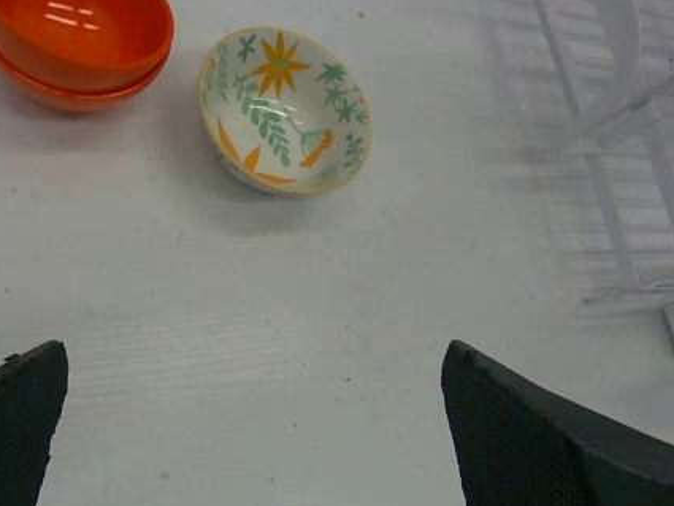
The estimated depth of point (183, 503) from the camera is 33.6cm.
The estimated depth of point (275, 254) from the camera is 41.9cm.
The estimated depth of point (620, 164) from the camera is 63.4cm.
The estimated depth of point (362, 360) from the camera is 42.2cm.
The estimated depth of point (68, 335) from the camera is 33.8cm.
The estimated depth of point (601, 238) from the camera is 58.1cm.
